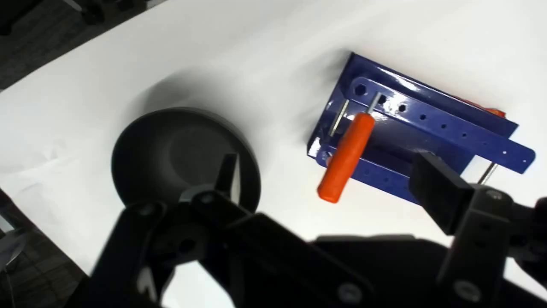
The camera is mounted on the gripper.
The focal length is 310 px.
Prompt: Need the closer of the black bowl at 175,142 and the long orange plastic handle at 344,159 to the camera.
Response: The long orange plastic handle

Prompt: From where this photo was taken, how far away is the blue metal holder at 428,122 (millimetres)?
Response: Approx. 322 mm

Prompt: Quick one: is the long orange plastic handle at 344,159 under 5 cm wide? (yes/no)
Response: Yes

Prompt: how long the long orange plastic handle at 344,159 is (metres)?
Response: Approx. 0.088 m

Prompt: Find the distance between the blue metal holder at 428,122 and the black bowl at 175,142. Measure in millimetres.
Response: Approx. 319 mm

